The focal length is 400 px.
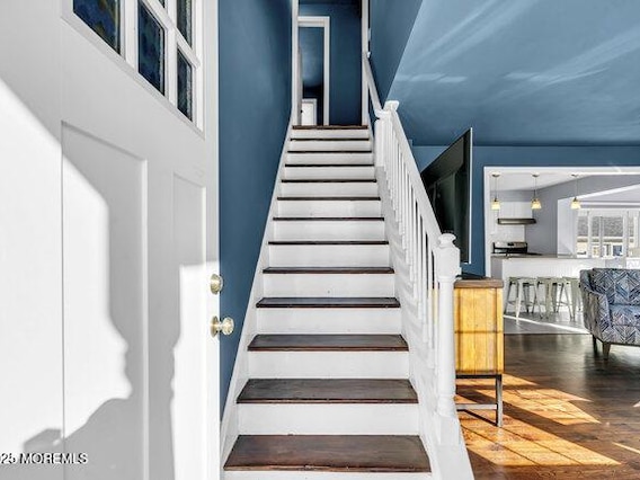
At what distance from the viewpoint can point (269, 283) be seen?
2.51 meters

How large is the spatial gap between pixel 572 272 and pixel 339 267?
5280mm

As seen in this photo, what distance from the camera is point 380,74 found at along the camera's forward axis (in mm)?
4073

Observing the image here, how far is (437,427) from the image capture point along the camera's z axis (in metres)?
1.54

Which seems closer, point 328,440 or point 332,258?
point 328,440

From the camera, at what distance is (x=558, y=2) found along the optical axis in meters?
2.16

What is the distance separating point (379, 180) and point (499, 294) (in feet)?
4.55

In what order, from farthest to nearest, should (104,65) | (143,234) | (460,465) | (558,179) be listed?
(558,179) → (460,465) → (143,234) → (104,65)

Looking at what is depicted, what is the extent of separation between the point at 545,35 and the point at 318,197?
6.04 ft

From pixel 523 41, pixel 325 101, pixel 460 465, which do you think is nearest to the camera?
pixel 460 465

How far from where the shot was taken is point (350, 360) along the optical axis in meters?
2.01

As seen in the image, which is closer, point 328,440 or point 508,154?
point 328,440

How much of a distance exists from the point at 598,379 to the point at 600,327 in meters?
0.87

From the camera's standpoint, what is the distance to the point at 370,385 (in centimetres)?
191

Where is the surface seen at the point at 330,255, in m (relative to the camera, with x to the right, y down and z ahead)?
(0.07, 0.10, 2.72)

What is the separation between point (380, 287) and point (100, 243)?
6.50 ft

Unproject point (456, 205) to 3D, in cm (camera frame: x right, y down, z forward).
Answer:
(85, -21, 246)

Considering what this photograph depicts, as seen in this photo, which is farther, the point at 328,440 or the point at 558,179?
the point at 558,179

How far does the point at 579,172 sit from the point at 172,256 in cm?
584

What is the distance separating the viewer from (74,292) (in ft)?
2.00

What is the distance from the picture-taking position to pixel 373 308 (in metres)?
2.23

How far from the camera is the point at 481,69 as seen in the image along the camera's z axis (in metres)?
3.04

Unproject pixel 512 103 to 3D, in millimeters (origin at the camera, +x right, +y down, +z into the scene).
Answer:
(1823, -1297, 3761)
